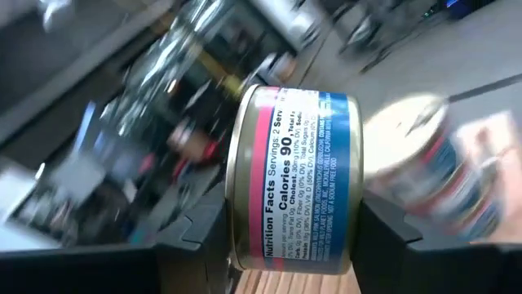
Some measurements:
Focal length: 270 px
estimated depth of the tin @ (294, 188) ... 0.087 m
the tin @ (294, 188) width estimate ... 0.046 m
the tin @ (294, 188) span ... 0.070 m
depth to the lid @ (401, 127) ... 0.221 m
